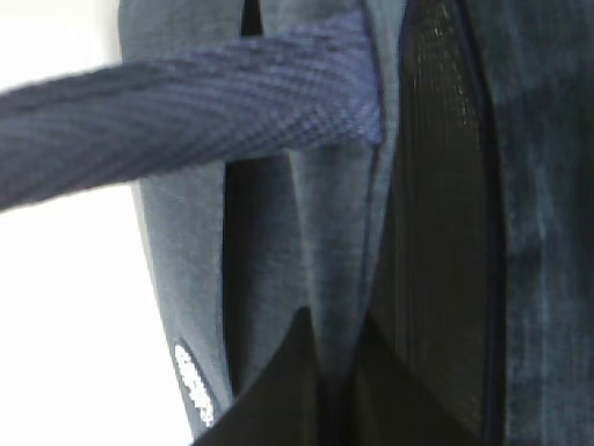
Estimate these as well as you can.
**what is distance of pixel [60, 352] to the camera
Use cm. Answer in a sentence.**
Relative to the camera, pixel [60, 352] sits at a depth of 31.8 cm.

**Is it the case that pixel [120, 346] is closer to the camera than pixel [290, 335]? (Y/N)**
N

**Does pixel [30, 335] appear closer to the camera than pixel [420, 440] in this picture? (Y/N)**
N

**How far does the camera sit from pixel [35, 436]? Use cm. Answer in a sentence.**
The depth of pixel [35, 436] is 32.2 cm.

